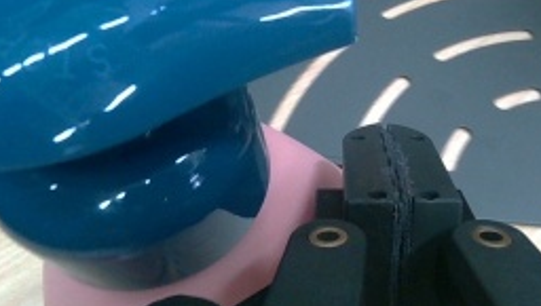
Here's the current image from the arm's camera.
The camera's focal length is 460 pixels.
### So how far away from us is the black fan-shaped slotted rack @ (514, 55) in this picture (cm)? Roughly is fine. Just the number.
22

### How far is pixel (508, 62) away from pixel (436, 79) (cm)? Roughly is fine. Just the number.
4

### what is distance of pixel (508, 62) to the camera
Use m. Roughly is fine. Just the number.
0.22

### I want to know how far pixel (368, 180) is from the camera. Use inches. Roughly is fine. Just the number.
3

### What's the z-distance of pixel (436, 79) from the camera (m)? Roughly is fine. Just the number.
0.22

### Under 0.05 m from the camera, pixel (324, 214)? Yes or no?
no

